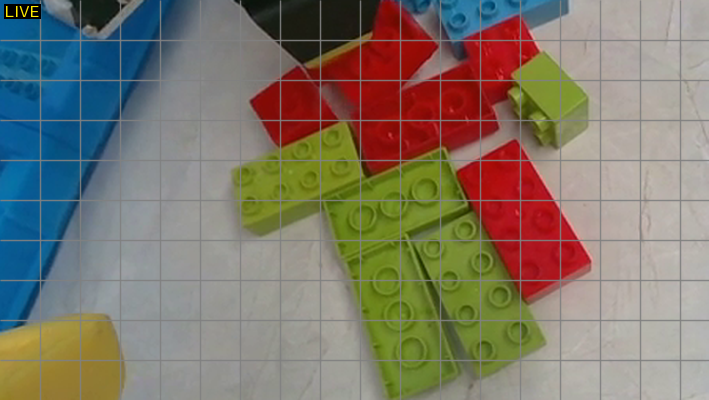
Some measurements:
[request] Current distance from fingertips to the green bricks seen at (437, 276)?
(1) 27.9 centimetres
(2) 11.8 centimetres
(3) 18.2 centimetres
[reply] (3) 18.2 centimetres
